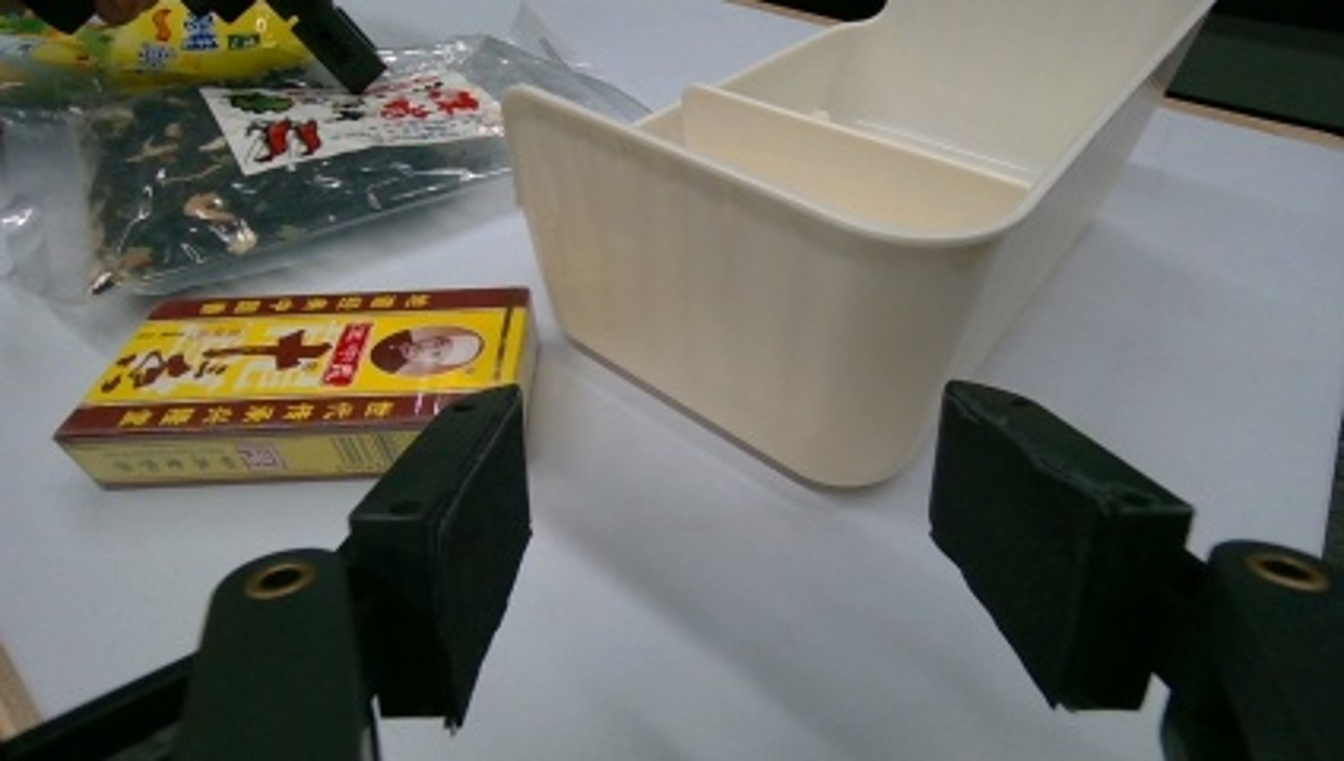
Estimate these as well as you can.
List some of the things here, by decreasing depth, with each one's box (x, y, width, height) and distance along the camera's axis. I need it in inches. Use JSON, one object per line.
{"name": "yellow plastic package", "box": [0, 0, 311, 86], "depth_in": 16.8}
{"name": "clear plastic food bag", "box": [60, 35, 587, 260], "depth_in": 10.5}
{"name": "yellow and brown box", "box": [54, 289, 482, 199], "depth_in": 7.6}
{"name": "cream plastic storage box", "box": [504, 0, 707, 485], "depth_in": 5.3}

